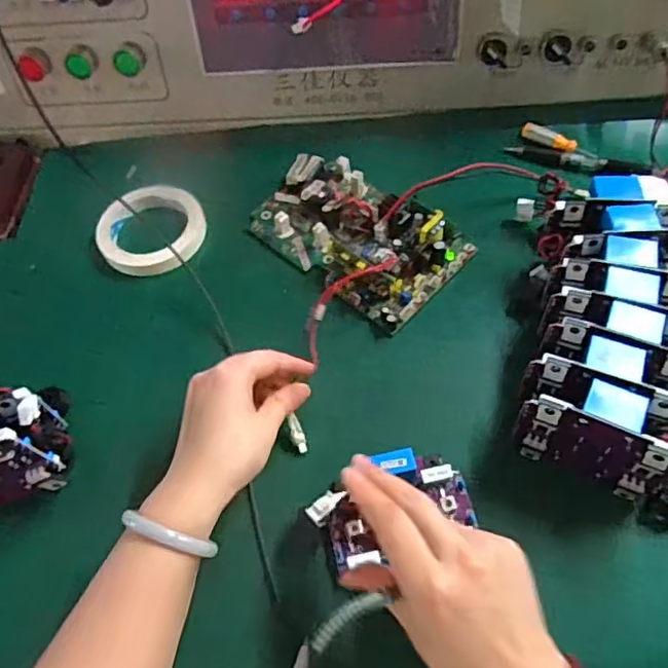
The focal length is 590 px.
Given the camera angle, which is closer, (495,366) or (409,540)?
(409,540)

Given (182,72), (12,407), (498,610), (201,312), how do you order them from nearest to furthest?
1. (498,610)
2. (12,407)
3. (201,312)
4. (182,72)

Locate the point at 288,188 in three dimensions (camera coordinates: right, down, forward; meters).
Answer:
(-0.046, -0.146, 0.591)

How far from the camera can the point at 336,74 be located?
1.985ft

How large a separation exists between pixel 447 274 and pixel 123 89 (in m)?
0.396

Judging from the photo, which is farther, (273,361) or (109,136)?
(109,136)

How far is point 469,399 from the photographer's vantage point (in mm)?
471

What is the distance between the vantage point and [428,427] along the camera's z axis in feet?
1.518

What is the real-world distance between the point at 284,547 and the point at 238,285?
0.810 feet

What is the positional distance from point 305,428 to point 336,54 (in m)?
0.378

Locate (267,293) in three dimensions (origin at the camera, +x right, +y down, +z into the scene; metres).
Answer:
(-0.062, -0.038, 0.552)

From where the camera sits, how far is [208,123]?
0.641m

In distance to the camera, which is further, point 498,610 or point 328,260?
point 328,260

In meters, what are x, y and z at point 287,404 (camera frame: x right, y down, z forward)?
(-0.035, 0.053, 0.442)

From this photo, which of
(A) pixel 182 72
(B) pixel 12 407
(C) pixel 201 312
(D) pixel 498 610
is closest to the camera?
(D) pixel 498 610

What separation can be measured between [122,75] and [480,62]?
36.5 centimetres

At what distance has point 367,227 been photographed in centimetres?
56.2

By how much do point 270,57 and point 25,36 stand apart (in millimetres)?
243

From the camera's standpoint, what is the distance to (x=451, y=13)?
1.828 feet

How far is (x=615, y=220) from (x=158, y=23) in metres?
0.463

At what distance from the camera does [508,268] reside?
53.8 cm

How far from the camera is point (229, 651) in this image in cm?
38.8

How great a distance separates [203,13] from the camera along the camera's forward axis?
568 mm
